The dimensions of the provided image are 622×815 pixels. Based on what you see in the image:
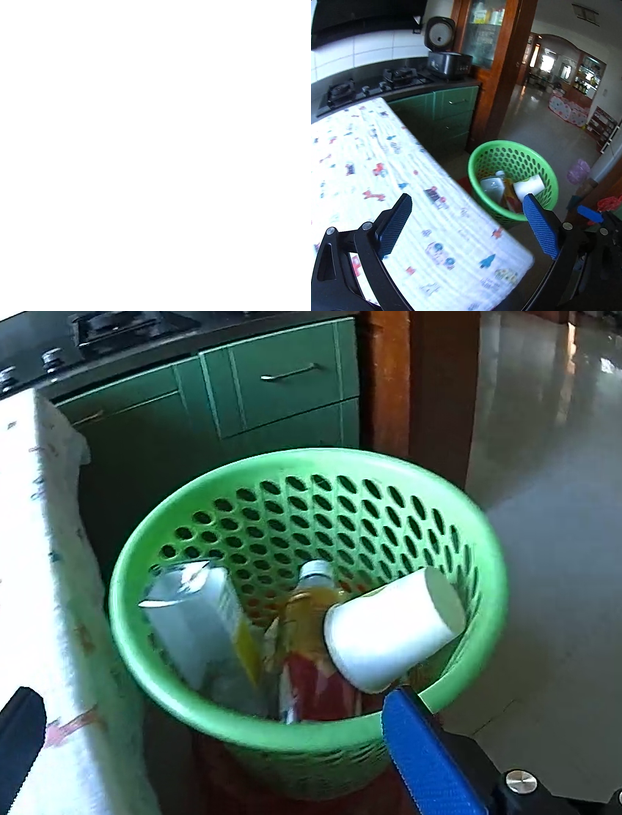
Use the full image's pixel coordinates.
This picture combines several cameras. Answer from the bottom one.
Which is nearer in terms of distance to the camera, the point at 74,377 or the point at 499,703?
the point at 74,377

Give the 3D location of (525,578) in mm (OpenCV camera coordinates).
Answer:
(685, 45, 1323)

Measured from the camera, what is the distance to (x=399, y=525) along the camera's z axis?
399mm

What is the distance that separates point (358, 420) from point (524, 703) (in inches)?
32.81

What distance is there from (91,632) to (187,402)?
720 mm

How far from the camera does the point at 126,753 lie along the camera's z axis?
204mm

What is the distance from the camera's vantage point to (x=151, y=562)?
321 mm

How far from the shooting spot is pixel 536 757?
90.6 cm

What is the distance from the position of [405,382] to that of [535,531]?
2.652 ft

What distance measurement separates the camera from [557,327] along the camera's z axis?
3793 mm

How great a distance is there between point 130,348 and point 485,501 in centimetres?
131.3

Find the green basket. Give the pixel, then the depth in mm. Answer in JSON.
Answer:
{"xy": [492, 546], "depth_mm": 297}

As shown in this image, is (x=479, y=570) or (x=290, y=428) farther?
(x=290, y=428)

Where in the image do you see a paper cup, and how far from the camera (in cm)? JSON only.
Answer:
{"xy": [392, 630], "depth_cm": 29.9}

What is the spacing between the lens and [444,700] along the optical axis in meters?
0.218

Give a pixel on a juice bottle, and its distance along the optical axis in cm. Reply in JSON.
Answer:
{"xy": [311, 656], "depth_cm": 32.8}

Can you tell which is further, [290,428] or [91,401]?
[290,428]

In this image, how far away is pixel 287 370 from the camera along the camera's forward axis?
0.946 meters

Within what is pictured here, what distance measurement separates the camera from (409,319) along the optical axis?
0.889 meters

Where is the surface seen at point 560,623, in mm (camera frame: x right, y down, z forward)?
(750, 168, 1188)
